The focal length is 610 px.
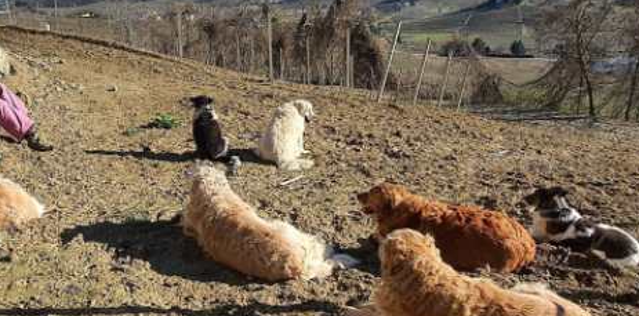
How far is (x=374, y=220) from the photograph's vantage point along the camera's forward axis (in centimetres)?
633

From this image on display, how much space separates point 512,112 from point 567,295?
17.4 meters

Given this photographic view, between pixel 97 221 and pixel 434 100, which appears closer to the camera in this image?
pixel 97 221

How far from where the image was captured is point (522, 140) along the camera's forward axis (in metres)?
11.1

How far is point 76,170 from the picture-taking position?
832 cm

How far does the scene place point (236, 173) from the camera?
8.79m

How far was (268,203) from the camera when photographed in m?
7.39

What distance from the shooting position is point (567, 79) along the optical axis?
68.7 feet

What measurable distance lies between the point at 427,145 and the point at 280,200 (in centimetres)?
370

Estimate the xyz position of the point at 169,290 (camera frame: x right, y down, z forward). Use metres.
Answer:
(-1.22, 1.08, 5.02)

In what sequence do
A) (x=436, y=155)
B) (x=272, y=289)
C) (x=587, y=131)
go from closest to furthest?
(x=272, y=289)
(x=436, y=155)
(x=587, y=131)

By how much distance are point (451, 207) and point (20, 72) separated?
397 inches

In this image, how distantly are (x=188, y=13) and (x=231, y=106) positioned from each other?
84.3 feet

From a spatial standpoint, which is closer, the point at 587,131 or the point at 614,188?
the point at 614,188

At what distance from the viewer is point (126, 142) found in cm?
988

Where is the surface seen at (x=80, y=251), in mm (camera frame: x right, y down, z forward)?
(-2161, 855, 5651)

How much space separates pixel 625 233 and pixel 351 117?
267 inches

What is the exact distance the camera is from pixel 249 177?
28.4 feet

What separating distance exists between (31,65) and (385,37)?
23.3 m

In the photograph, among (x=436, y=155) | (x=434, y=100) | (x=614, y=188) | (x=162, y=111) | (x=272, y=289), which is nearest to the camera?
(x=272, y=289)

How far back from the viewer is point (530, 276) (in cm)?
537

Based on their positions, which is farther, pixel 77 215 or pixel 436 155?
pixel 436 155

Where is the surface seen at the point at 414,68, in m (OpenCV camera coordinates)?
(5.09, -4.76, 32.59)
